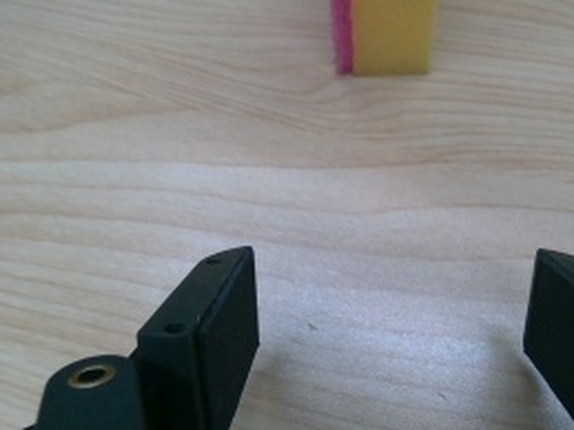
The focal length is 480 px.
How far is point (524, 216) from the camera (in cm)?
13.0
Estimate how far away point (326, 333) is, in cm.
11.4
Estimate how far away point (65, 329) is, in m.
0.116
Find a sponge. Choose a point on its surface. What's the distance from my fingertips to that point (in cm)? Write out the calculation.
Where the fingertips would meet: pixel (391, 293), depth ≈ 11.2 cm
Sponge: pixel (382, 27), depth ≈ 14.4 cm
Forward = object depth − fingertip depth = 14.4 − 11.2 = 3.2 cm
Right of the fingertips ≈ 0.0 cm
Down from the fingertips ≈ -7.8 cm
Distance = √(forward² + right² + down²) = √(3.2² + 0.0² + (-7.8)²) = 8.4 cm
